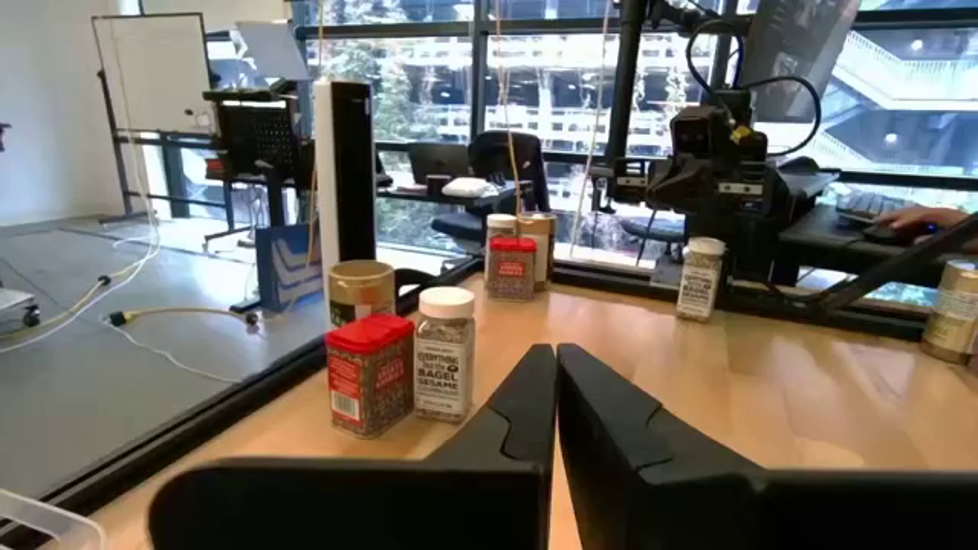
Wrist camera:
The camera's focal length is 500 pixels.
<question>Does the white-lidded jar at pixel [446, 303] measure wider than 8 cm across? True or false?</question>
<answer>false</answer>
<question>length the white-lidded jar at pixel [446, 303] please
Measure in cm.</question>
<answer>roughly 11.2 cm</answer>
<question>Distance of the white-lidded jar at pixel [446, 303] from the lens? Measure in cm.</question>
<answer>roughly 39.1 cm</answer>
